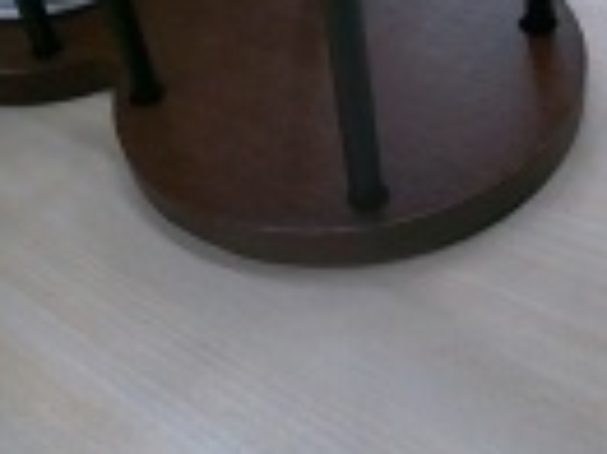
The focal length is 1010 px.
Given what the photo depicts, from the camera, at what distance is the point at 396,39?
0.234 m

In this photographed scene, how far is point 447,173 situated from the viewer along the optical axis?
20.1 cm

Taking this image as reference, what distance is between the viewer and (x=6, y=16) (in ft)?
0.861

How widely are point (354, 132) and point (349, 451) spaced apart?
0.186 feet

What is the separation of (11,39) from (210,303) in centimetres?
10.4

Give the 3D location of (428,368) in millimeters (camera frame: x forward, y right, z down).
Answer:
(182, 22, 25)

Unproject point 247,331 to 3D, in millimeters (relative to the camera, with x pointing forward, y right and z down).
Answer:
(195, -11, 20)

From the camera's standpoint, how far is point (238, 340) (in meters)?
0.193

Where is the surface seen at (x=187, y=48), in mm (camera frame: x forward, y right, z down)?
(244, -29, -44)

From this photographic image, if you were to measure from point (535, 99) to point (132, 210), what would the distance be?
0.296ft

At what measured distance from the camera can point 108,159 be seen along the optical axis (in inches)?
9.28

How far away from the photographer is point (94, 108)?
250 mm

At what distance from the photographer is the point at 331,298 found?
19.7 cm

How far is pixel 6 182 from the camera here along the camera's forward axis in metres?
0.236

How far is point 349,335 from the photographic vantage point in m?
0.190
